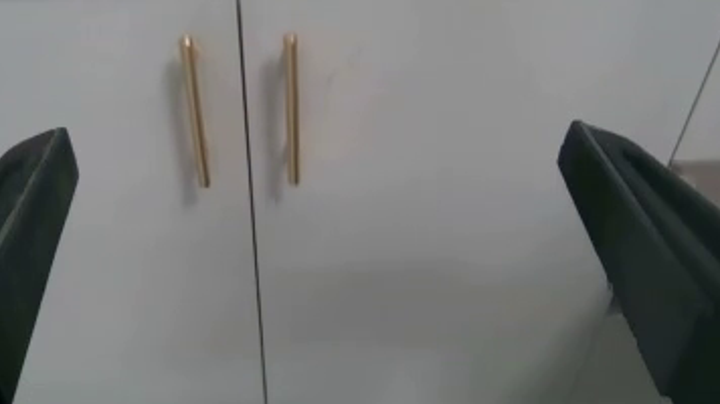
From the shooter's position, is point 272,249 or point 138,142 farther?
point 272,249

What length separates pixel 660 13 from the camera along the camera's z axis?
0.57m

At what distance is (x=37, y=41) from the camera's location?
48.9 cm

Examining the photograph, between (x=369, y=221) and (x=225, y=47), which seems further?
(x=369, y=221)

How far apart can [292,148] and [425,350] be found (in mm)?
394

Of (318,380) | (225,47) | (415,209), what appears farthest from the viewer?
(318,380)

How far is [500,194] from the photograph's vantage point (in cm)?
68.3

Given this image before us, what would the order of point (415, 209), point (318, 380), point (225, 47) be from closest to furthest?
point (225, 47)
point (415, 209)
point (318, 380)

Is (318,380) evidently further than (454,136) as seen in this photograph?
Yes

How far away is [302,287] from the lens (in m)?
0.74

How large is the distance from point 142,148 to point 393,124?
23.0cm

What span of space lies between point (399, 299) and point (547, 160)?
0.24m

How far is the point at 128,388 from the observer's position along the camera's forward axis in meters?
0.83

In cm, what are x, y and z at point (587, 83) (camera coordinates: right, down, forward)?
(19.7, -10.5, 60.4)

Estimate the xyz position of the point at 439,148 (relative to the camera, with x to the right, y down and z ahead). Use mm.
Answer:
(71, -51, 629)

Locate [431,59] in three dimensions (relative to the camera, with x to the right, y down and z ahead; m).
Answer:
(0.058, -0.121, 0.563)

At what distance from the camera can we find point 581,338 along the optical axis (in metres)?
0.87

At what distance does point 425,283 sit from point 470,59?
289mm

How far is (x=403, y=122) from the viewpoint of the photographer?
603 mm

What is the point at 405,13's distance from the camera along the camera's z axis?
529mm

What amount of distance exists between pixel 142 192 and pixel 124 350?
0.26 metres

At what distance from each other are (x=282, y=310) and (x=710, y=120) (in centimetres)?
47.9

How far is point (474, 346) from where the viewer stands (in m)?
0.86
